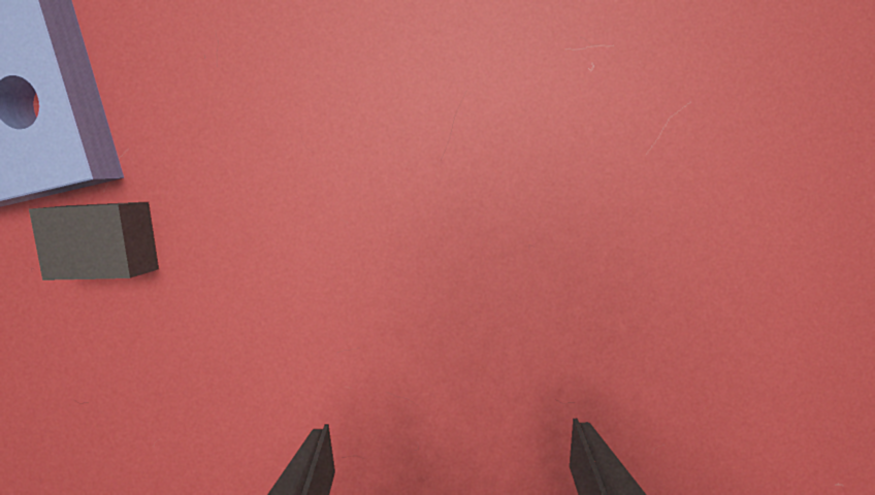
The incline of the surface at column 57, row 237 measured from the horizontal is 0°.
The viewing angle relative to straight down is 12°.
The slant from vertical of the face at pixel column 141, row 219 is 0°.
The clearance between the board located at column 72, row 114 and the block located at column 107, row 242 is 0.5cm.
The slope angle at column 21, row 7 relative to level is 0°.
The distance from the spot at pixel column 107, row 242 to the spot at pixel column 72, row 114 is 4.2cm.
